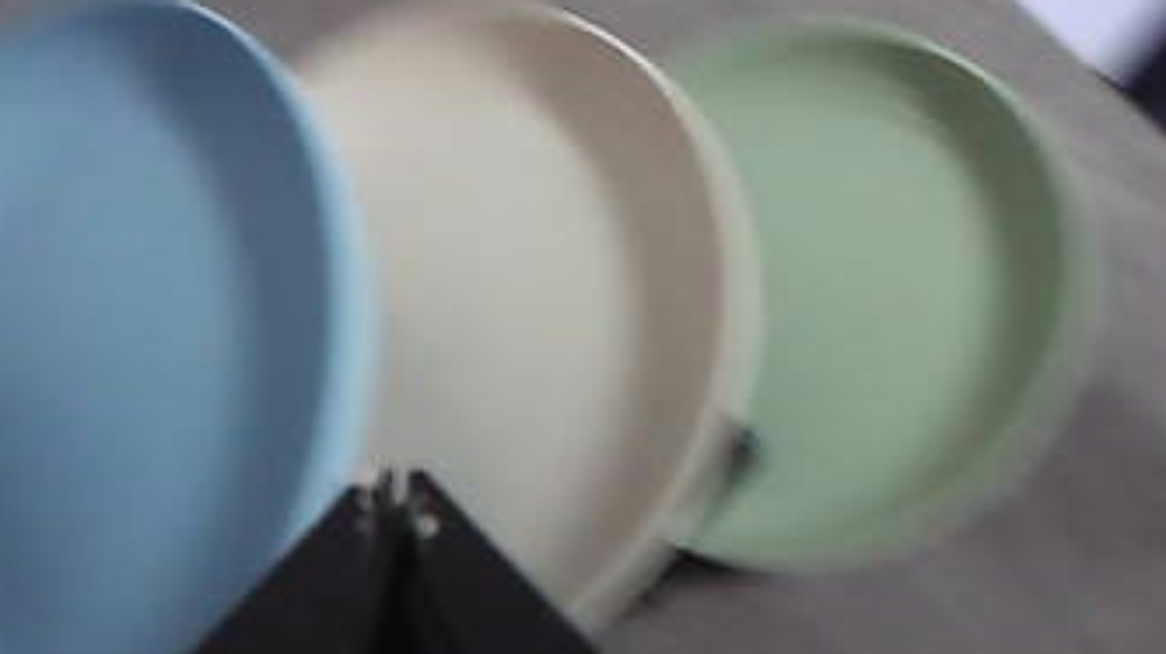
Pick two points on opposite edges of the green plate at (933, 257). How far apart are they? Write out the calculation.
Actual size ≈ 18.9 cm
Edge pixels: (878, 24), (898, 552)
Size in the image = √((898 − 878)² + (552 − 24)²) = 528 px
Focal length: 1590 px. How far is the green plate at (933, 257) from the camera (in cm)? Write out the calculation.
Distance from the camera = focal length × actual size / size in the image = 1590 × 18.9 / 528 = 56.9 cm
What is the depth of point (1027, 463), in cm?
71.3
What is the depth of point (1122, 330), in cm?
83.3
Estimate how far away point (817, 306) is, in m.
0.57
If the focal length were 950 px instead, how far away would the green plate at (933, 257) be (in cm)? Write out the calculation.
Distance from the camera = focal length × actual size / size in the image = 950 × 18.9 / 528 = 34.0 cm
